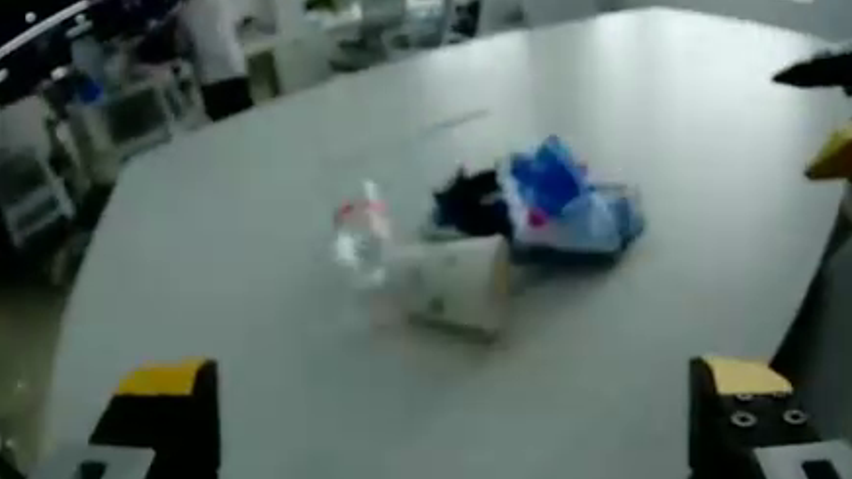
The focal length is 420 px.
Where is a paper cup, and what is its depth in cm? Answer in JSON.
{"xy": [446, 282], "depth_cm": 27.6}
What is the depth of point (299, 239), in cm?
44.2
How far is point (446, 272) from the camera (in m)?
0.280
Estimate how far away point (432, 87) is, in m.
0.891
